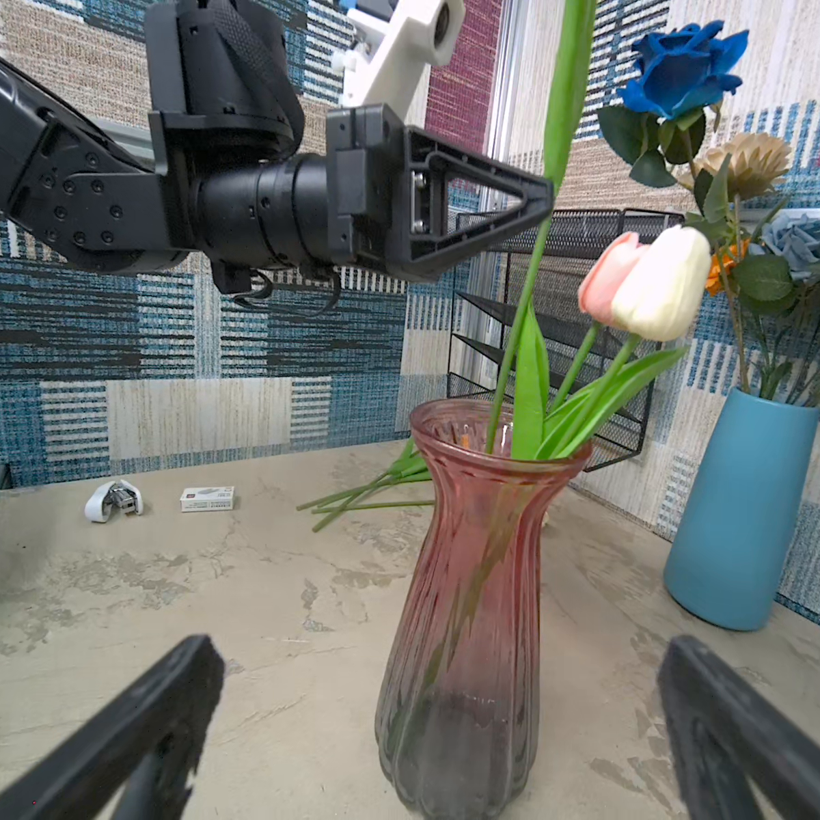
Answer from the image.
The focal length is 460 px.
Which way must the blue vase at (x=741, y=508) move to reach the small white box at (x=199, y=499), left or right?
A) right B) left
B
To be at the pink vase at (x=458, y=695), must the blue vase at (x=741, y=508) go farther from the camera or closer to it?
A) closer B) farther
A
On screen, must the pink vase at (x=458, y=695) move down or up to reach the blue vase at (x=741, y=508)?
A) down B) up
B
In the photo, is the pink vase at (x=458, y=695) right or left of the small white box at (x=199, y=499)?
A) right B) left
A
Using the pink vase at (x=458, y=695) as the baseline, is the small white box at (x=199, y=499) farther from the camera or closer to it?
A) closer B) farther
B
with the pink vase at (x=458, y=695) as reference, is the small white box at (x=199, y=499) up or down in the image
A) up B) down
A
